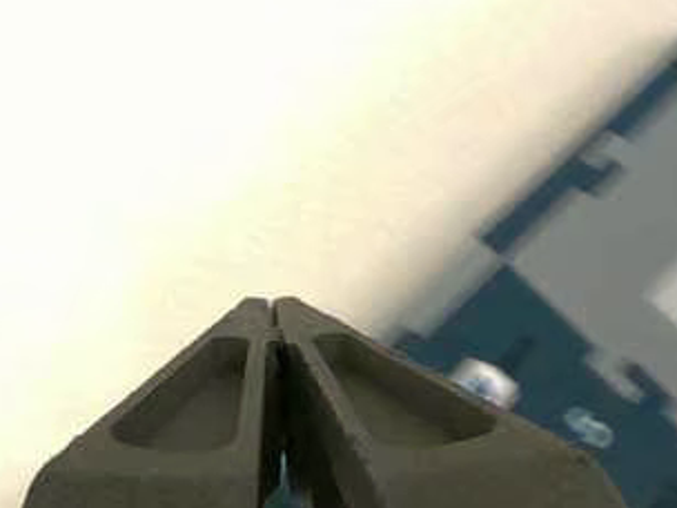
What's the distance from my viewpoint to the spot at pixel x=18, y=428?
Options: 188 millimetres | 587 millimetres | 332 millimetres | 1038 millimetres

332 millimetres

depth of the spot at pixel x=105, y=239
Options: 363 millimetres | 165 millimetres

363 millimetres

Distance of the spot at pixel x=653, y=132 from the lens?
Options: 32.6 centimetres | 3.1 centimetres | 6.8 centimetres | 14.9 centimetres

32.6 centimetres

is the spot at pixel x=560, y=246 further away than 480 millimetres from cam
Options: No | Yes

No

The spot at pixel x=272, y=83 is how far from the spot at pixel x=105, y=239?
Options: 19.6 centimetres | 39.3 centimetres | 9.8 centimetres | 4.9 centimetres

9.8 centimetres

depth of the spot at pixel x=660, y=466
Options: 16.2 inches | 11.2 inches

11.2 inches

